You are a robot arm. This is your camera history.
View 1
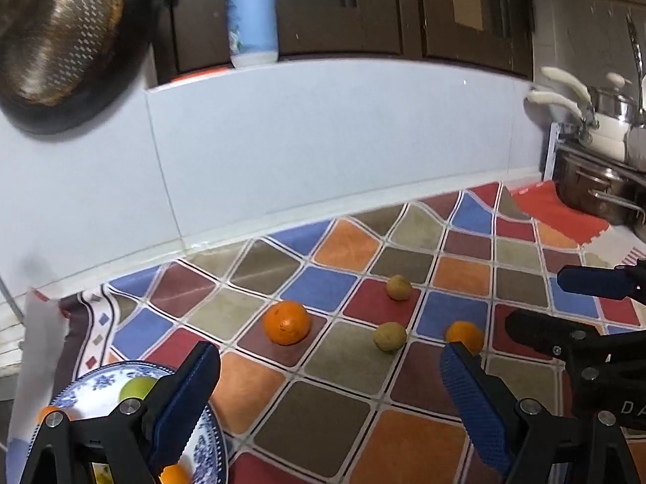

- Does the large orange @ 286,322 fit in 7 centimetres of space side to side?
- yes
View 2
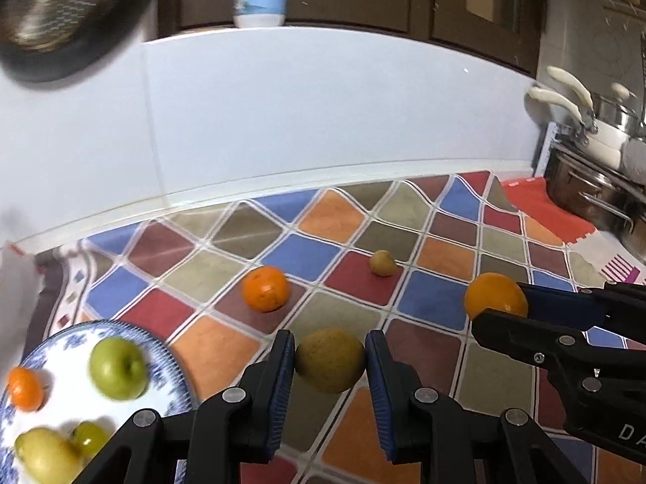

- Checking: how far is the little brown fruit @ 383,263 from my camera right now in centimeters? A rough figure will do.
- 30 centimetres
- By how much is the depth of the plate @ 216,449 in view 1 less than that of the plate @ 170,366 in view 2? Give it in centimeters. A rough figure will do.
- 3 centimetres
